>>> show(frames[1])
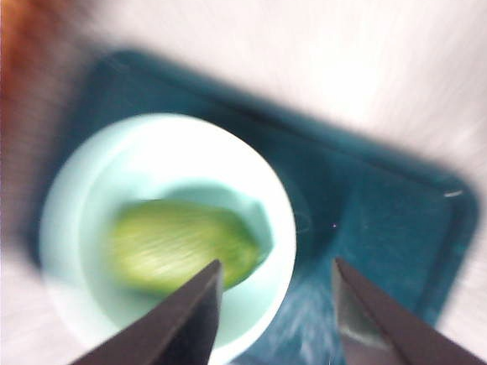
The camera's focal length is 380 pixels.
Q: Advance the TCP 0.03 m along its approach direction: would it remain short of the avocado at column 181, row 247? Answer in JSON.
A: {"value": true}
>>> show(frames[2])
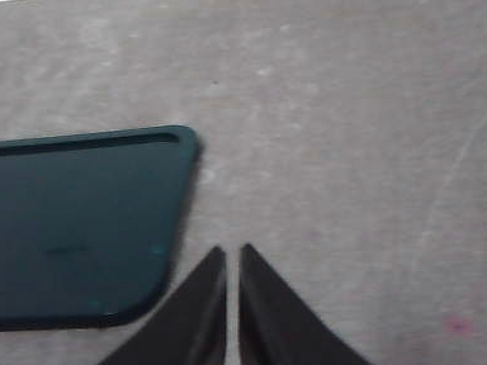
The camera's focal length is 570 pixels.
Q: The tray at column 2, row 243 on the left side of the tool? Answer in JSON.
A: {"value": true}
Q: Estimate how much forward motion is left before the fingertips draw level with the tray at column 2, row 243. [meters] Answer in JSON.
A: {"value_m": 0.179}
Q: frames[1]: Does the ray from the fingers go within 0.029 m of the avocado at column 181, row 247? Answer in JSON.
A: {"value": false}
